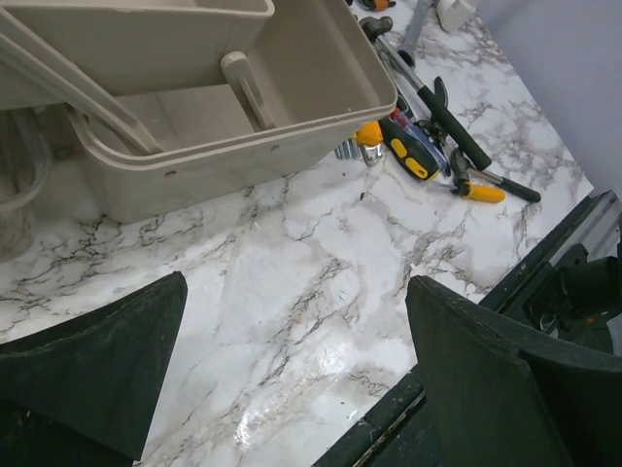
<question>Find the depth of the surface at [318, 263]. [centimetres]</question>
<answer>I'd say 33 cm.</answer>
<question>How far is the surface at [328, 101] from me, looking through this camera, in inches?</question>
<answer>13 in from the camera.</answer>
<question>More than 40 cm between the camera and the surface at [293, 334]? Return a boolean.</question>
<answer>False</answer>
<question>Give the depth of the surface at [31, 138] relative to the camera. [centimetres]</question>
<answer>15 cm, roughly.</answer>
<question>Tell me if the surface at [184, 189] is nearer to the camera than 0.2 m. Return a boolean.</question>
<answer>False</answer>
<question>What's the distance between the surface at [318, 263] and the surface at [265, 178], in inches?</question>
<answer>I get 3 in.</answer>
